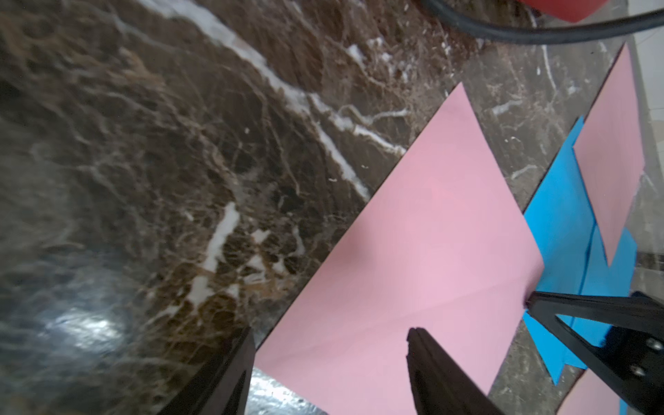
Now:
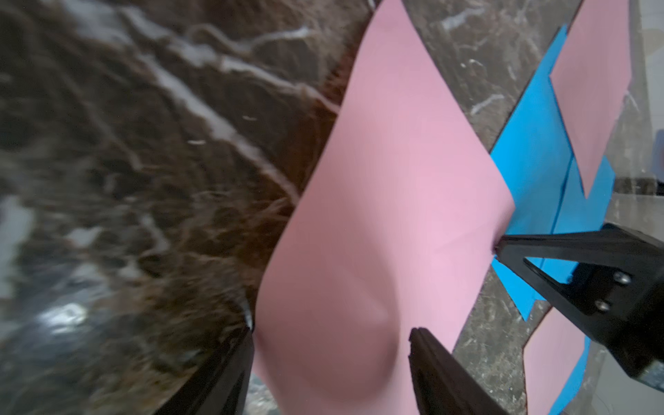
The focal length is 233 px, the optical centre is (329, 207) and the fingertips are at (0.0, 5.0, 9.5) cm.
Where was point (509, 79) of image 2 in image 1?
[541, 153]
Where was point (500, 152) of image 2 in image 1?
[532, 213]
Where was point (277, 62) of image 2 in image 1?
[386, 130]
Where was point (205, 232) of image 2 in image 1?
[326, 245]
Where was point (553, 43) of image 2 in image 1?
[573, 128]
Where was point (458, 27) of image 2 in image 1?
[503, 113]
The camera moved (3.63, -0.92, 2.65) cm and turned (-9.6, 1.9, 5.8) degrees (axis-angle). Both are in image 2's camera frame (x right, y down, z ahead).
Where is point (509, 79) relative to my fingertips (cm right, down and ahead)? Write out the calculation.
Same point in image 1: (541, 153)
Lens distortion: small
Without the rotation = (541, 153) rotated by (9.6, -1.9, -5.8) degrees = (531, 90)
Parallax in x = 531 - 509 = 22 px
Pixels from centre = 531 - 329 = 202 px
Depth = (focal length * move right - pixels from centre * move ahead) / parallax = (233 * 3.63 - 202 * 2.65) / 22 = (845.79 - 535.3) / 22 = 310.49 / 22 = 14.1 cm
Right of the camera: about 11.0 cm
Down from the camera: about -7.3 cm
From the fingertips = (right, down, depth) - fingertips = (11.0, -7.3, 14.1) - (0.0, 5.0, 9.5) = (11.0, -12.3, 4.6) cm
Between the fingers? no
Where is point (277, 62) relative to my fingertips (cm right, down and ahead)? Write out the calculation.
Same point in image 1: (386, 130)
Lens distortion: small
Without the rotation = (386, 130) rotated by (9.6, -1.9, -5.8) degrees = (371, 79)
Parallax in x = 371 - 277 = 94 px
Pixels from centre = 371 - 329 = 42 px
Depth = (focal length * move right - pixels from centre * move ahead) / parallax = (233 * 3.63 - 42 * 2.65) / 94 = (845.79 - 111.3) / 94 = 734.49 / 94 = 7.8 cm
Right of the camera: about -1.7 cm
Down from the camera: about -4.6 cm
From the fingertips = (right, down, depth) - fingertips = (-1.7, -4.6, 7.8) - (0.0, 5.0, 9.5) = (-1.7, -9.6, -1.7) cm
Between the fingers? no
